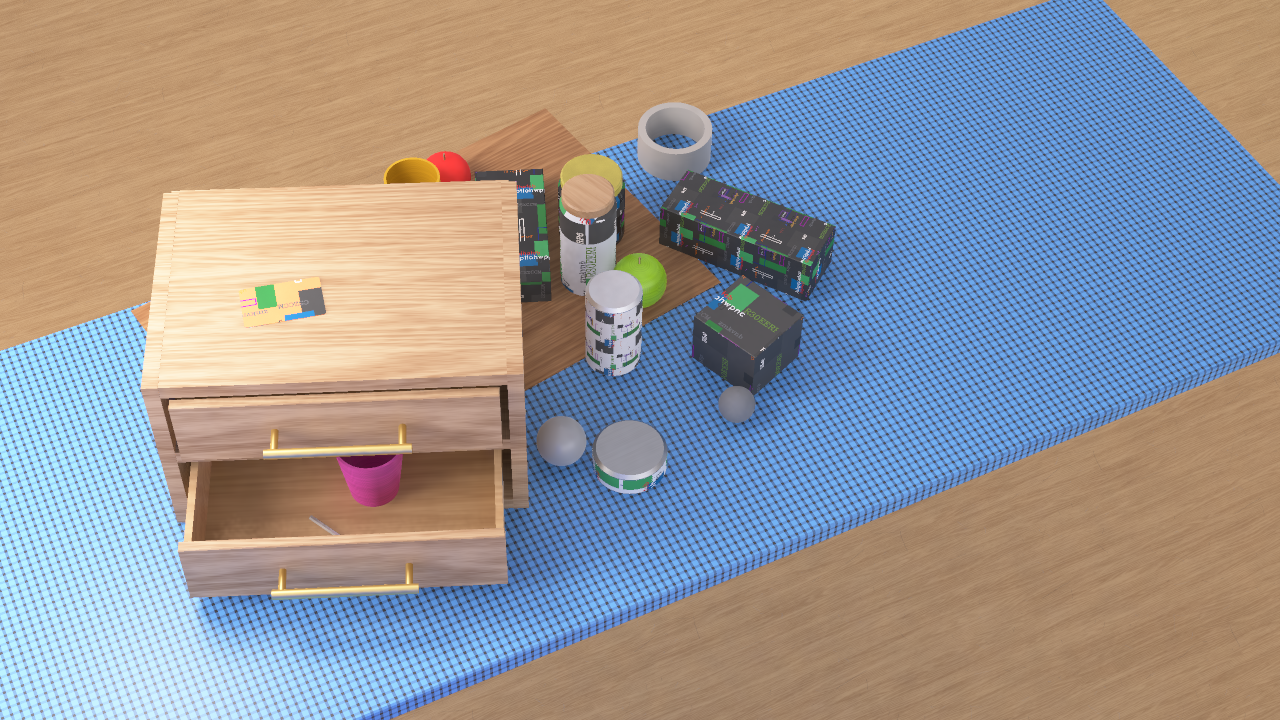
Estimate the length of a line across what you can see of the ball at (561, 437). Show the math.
Actual size ≈ 5.5 cm
Edges: (561, 416), (561, 465)
Apparent size = 465 - 416 = 49 px
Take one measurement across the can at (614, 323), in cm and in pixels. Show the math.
Actual size ≈ 6.4 cm
Edges: (585, 323), (641, 323)
Apparent size = 641 - 585 = 56 px
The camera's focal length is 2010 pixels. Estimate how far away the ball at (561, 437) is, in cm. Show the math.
Distance = focal length · actual size / apparent size = 2010 · 5.5 / 49 = 225.6 cm
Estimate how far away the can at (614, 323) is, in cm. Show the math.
Distance = focal length · actual size / apparent size = 2010 · 6.4 / 56 = 229.7 cm
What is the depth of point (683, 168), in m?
2.567
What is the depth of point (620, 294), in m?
2.294
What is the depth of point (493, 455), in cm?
227.3
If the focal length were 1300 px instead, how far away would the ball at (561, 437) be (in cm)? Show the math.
Distance = focal length · actual size / apparent size = 1300 · 5.5 / 49 = 145.9 cm
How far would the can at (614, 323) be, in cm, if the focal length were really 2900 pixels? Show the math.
Distance = focal length · actual size / apparent size = 2900 · 6.4 / 56 = 331.4 cm
